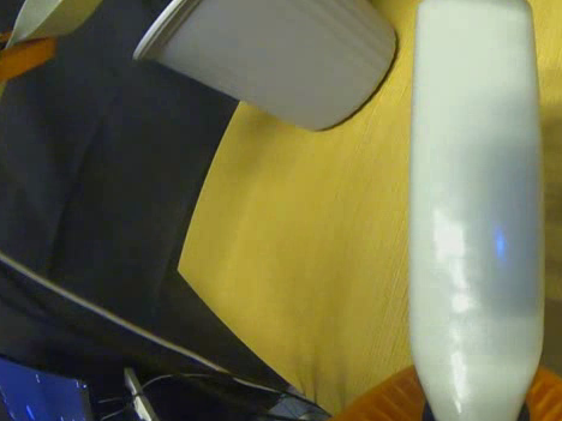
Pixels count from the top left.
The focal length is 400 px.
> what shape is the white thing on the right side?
long and narrow with rounded edges
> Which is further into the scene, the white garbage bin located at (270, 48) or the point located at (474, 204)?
white garbage bin
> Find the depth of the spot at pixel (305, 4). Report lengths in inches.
12.6
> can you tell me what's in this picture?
a tilted view of a yellow wooden surface with a whitish container, a long smooth white object above something orange, and dark areas off to the left.
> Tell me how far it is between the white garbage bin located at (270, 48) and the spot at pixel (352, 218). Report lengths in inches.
8.0
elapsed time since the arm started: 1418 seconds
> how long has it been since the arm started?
it's been 1418 seconds since the arm started.
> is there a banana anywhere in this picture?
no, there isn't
